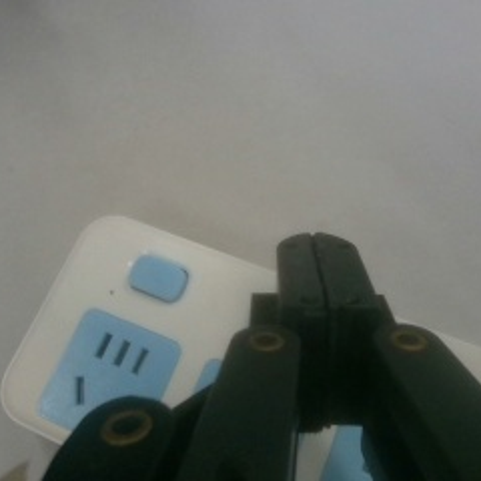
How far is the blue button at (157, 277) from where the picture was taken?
13.8 cm

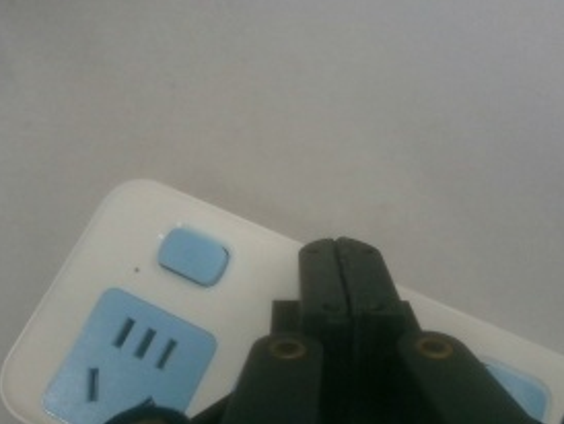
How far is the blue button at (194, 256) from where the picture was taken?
11.9 cm

